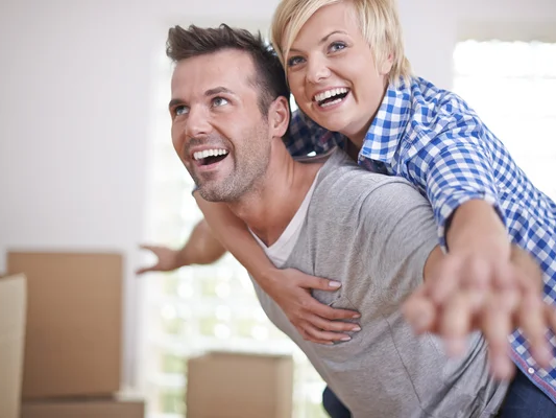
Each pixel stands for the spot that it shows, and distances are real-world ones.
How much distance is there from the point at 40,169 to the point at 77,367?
975mm

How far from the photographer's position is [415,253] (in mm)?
879

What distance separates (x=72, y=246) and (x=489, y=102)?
2.04 meters

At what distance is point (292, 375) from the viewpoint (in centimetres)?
254

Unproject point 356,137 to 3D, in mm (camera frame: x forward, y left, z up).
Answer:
(1311, -152, 138)

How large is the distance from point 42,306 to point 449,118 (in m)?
1.97

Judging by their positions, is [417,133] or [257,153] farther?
[257,153]

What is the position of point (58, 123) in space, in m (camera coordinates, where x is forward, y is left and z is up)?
(3.08, 0.99, 0.39)

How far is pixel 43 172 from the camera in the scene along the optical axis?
307cm

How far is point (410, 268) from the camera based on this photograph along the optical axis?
892mm

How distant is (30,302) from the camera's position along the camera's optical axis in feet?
8.49

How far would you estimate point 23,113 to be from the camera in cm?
309

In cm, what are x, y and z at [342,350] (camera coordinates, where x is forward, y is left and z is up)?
(124, -12, -26)

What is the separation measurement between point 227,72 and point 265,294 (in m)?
0.48

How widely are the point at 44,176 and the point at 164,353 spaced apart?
3.27 ft

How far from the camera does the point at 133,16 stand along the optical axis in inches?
120

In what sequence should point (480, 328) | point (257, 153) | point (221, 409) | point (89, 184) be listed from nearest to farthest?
point (480, 328), point (257, 153), point (221, 409), point (89, 184)

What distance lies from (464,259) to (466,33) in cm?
270

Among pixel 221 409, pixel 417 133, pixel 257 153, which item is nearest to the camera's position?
pixel 417 133

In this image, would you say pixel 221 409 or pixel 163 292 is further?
pixel 163 292

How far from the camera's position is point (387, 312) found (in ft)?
3.75

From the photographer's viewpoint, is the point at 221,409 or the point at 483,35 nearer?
the point at 221,409

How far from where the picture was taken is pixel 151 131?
3.09m
